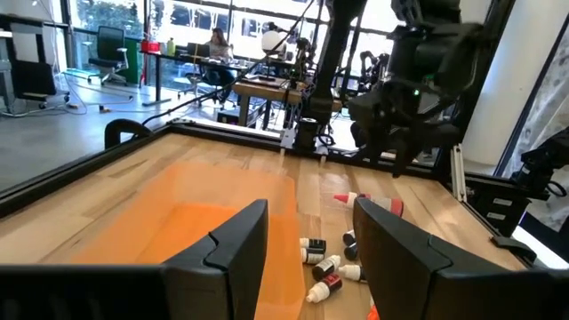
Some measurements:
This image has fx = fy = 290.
Q1. From this vantage point, how far off is the bottle at column 329, row 285?
A1. 31.6 centimetres

Q2. Left of the end effector or right of it, where's the bottle at column 329, row 285?
A2. right

Q3. In camera terms, does the TCP go up or down to point at the bottle at column 329, row 285?
A3. down

